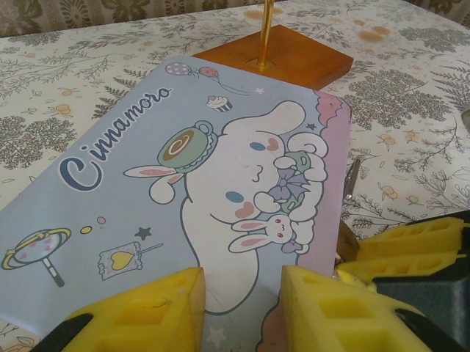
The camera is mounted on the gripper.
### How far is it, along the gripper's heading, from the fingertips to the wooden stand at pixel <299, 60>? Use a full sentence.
Ignoring sideways offset, the wooden stand at pixel <299, 60> is ahead of the fingertips along the tool axis by 290 mm.

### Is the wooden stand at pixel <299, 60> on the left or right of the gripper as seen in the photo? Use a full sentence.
From the hand's current position, the wooden stand at pixel <299, 60> is to the right.

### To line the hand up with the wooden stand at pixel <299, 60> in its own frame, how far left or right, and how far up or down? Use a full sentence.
To center the wooden stand at pixel <299, 60> on the tool axis, the gripper moves 69 mm to the right and 49 mm up.

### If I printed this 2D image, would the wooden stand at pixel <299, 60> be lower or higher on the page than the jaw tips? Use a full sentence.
The wooden stand at pixel <299, 60> is higher in the 2D image.

